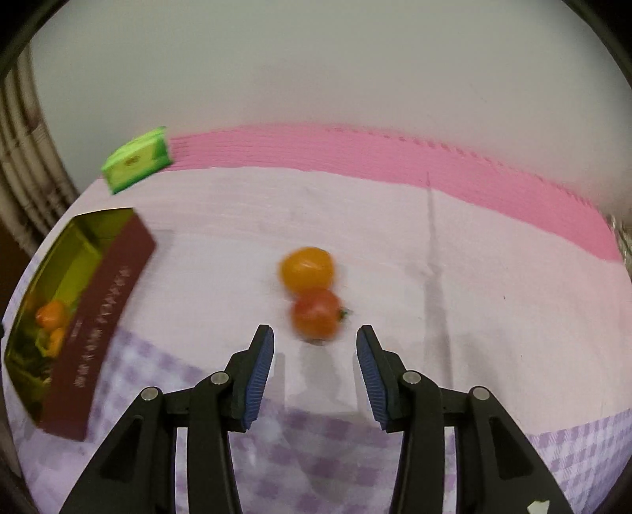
Q: Range to the spot at (317, 242)?
A: 20.8 cm
Q: Find the distance between the spot at (154, 240) and the camera.
A: 22.4 cm
Q: Where along the depth axis is the spot at (226, 68), counting from the camera?
A: 30.1 cm
Q: Work out how far the spot at (154, 240) is from the spot at (326, 385).
A: 22.6 cm
Q: At what distance from the camera does the spot at (431, 159) appear?
A: 29.3 cm
Q: Check: the spot at (419, 178) nearer than 48 cm to camera? True or false?
A: true
